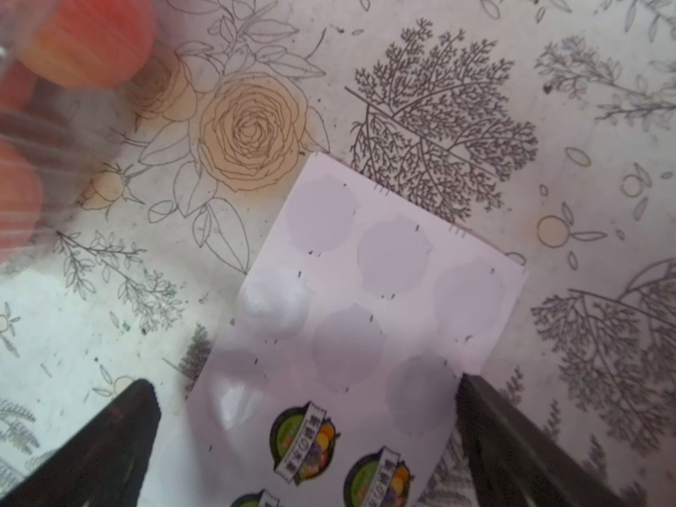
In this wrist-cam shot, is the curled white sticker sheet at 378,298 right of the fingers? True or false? True.
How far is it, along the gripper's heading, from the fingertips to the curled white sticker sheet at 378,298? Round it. About 2cm.
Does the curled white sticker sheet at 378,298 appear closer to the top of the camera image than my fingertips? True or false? True.
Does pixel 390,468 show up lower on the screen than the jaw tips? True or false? True.
